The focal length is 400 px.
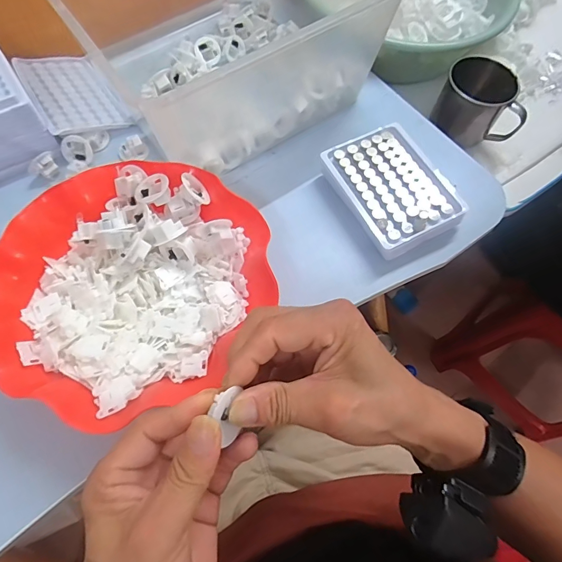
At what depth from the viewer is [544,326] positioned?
719mm

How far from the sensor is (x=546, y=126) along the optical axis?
52.4cm

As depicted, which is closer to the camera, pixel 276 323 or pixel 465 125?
pixel 276 323

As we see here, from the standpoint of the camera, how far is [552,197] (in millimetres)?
579

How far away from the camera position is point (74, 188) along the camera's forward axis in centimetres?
35.8

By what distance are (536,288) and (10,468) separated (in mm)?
805

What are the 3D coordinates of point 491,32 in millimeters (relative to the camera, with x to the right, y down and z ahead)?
(260, -306, 487)

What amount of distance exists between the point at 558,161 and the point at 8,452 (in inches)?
27.74

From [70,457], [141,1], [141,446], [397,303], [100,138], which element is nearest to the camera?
[141,446]

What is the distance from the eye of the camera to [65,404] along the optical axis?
0.27 meters

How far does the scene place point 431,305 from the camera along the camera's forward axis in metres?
1.24

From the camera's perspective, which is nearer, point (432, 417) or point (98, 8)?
point (432, 417)

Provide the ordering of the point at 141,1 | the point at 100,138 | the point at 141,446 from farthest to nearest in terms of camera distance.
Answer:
the point at 141,1
the point at 100,138
the point at 141,446

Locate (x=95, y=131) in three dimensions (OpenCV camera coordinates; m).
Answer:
(-0.208, -0.168, 0.444)

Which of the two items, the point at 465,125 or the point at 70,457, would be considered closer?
the point at 70,457

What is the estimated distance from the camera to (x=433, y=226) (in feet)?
1.26

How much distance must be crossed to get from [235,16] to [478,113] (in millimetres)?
330

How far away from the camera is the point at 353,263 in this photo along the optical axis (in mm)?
395

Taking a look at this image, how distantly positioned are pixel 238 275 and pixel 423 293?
101.4cm

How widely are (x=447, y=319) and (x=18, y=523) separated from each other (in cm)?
116.6

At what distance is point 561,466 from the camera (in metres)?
0.28

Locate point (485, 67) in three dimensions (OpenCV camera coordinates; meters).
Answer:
(0.246, -0.257, 0.475)

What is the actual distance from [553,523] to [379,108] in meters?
0.43
